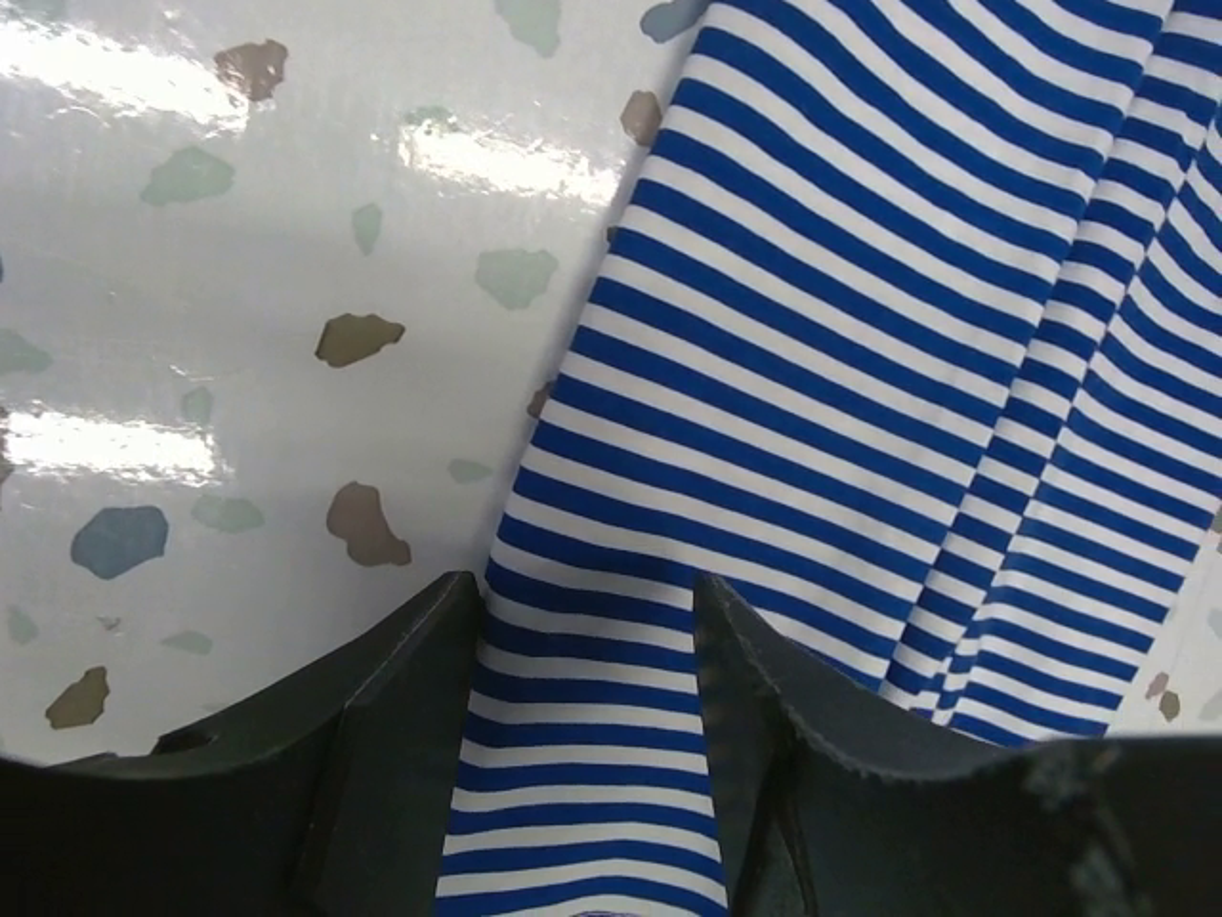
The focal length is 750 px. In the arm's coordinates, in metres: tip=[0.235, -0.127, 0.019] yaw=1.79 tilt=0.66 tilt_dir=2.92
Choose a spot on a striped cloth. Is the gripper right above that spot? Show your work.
Striped cloth: at (888, 381)
Spot straight below the gripper: (574, 577)
Gap right in the image ~ 0.073 m
Gap up in the image ~ 0.038 m
Image right, in the arm's axes = (cos(yaw), sin(yaw)) = (cos(1.79), sin(1.79)) = (-0.217, 0.976)
Image up, in the arm's axes = (-sin(yaw), cos(yaw)) = (-0.976, -0.217)
Move = gap right * image right + gap up * image up = 0.073 * (-0.217, 0.976) + 0.038 * (-0.976, -0.217) = (-0.053, 0.063) m
New position = tip + move = (0.235, -0.127) + (-0.053, 0.063) = (0.182, -0.064) m
Distance to move = sqrt((-0.053)**2 + 0.063**2) = 0.082 m
Lined up (within 0.02 m)? 0.082 >= 0.02, so no
